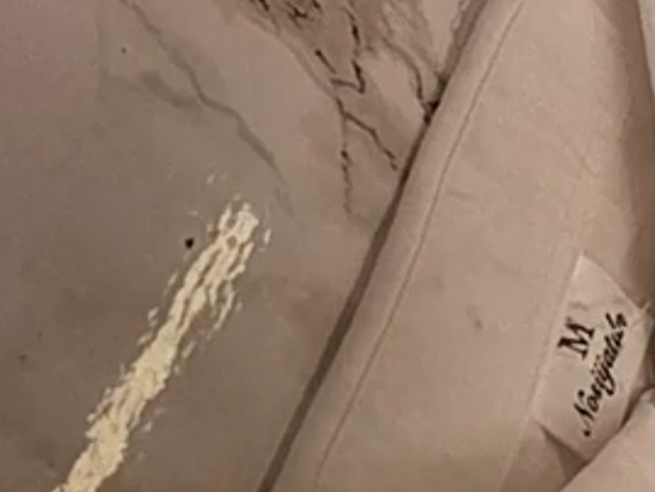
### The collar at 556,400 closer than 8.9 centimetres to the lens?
no

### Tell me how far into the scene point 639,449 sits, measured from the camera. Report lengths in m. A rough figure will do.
0.14 metres

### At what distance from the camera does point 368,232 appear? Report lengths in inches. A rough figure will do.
5 inches

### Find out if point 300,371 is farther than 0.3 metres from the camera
no

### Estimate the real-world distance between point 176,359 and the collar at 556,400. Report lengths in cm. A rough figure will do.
7 centimetres

